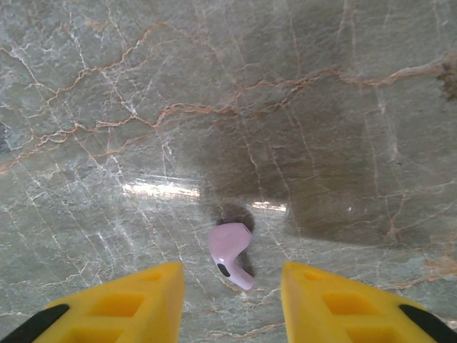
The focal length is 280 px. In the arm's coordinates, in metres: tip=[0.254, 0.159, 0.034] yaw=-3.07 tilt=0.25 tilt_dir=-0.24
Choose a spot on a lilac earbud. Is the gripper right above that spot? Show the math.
Lilac earbud: at (230, 247)
Going straight down, the gripper lands at: (241, 247)
Gap right in the image ≈ -0.004 m
Gap up in the image ≈ -0.001 m
Image right, in the arm's axes = (cos(yaw), sin(yaw)) = (cos(-3.07), sin(-3.07)) = (-0.997, -0.072)
Image up, in the arm's axes = (-sin(yaw), cos(yaw)) = (0.072, -0.997)
Move = gap right · image right + gap up · image up = -0.004 · (-0.997, -0.072) + (-0.001) · (0.072, -0.997) = (0.004, 0.001) m
Target = tip + move = (0.254, 0.159) + (0.004, 0.001) = (0.258, 0.160) m
Length of the move = √(0.004² + 0.001²) = 0.004 m
Lined up (within 0.02 m)? 0.004 < 0.02, so yes
